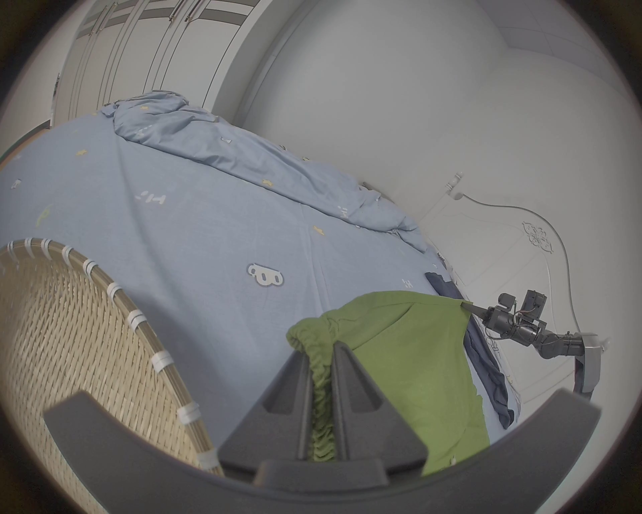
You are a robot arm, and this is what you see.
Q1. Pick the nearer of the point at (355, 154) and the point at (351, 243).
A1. the point at (351, 243)

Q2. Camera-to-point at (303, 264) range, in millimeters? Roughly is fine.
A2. 287 mm

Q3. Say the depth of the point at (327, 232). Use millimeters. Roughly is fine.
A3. 413 mm

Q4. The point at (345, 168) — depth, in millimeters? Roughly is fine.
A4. 1398 mm

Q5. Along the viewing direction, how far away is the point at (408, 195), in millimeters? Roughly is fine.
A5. 1443 mm

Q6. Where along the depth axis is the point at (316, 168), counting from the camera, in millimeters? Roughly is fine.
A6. 594 mm

